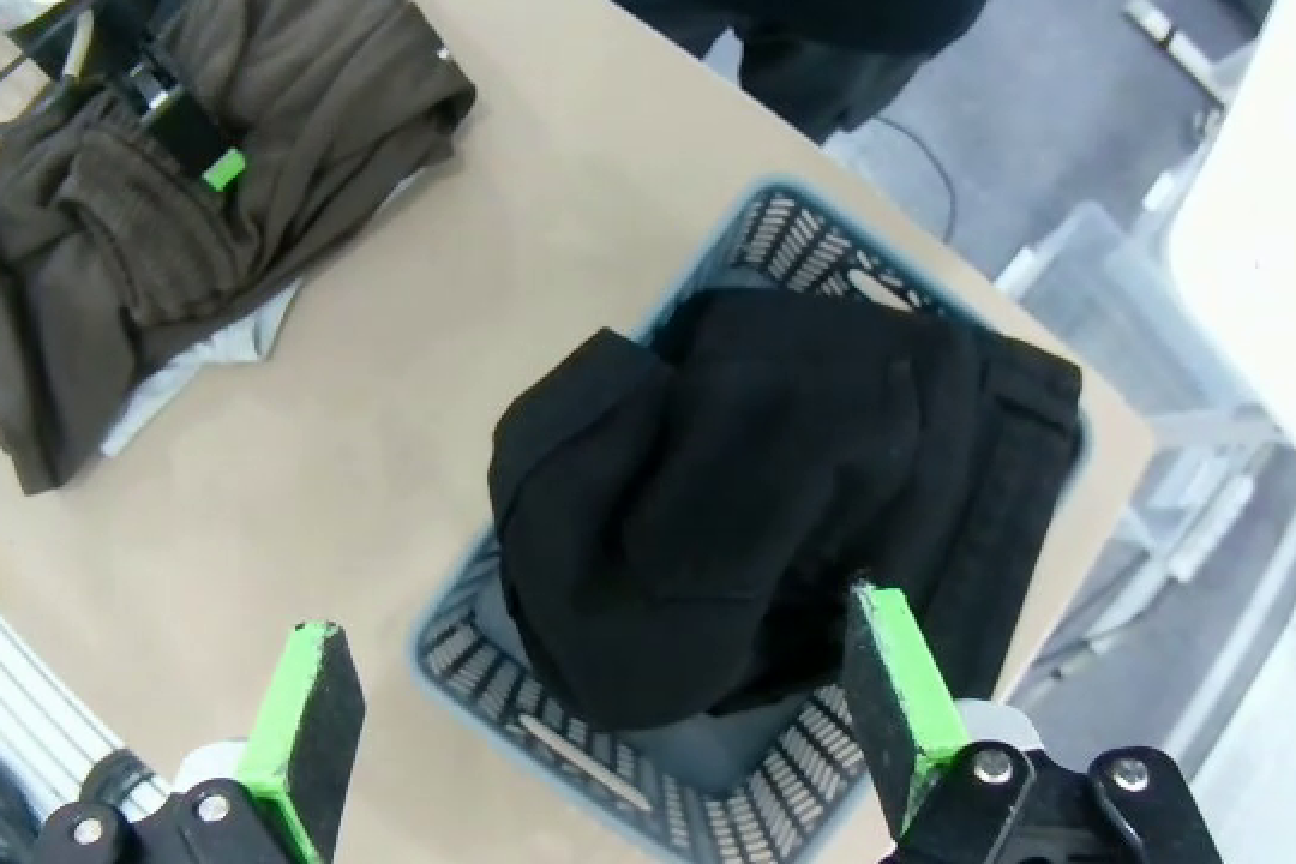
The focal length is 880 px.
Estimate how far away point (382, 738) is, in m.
0.497
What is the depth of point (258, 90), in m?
0.439
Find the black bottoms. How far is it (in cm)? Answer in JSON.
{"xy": [759, 490], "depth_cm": 34.5}
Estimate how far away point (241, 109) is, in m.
0.440
